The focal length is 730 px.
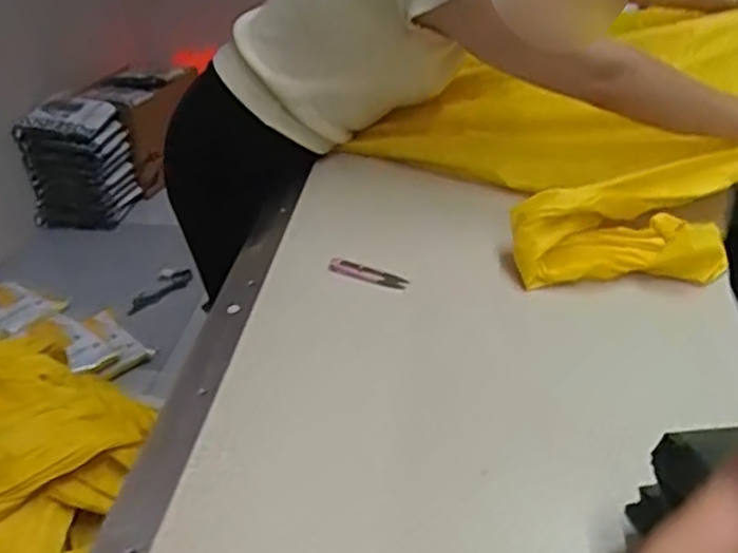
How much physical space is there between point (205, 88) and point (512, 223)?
1.409ft

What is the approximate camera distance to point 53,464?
1099mm

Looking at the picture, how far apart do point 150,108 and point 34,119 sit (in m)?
0.430

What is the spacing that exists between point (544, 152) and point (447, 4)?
0.300m

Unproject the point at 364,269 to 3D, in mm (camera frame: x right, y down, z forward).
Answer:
(-5, -8, 863)

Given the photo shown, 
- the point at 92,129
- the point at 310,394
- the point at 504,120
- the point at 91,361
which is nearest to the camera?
the point at 310,394

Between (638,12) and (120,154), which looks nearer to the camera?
(638,12)

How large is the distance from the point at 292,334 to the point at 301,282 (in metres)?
0.068

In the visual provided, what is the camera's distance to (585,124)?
3.660 ft

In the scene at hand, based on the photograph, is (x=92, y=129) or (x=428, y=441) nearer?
(x=428, y=441)

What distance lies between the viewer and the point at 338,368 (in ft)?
2.703

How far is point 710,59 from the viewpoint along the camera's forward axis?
1.193 meters

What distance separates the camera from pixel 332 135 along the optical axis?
1129mm

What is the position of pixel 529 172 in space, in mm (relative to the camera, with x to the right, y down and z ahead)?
(250, -162, 1146)

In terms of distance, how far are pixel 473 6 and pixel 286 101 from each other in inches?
10.87

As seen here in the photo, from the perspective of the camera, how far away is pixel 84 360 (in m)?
1.860

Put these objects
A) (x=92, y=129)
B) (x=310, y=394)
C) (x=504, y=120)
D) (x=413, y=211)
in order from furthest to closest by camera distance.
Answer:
(x=92, y=129), (x=504, y=120), (x=413, y=211), (x=310, y=394)

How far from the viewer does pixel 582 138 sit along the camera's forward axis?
112.1 centimetres

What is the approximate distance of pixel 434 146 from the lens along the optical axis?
1177 millimetres

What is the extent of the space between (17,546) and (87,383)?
0.862ft

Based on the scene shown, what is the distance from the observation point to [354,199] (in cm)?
98.5

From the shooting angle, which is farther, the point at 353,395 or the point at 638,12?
the point at 638,12

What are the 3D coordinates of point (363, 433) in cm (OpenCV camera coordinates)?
(-0.6, 17.7, 82.7)
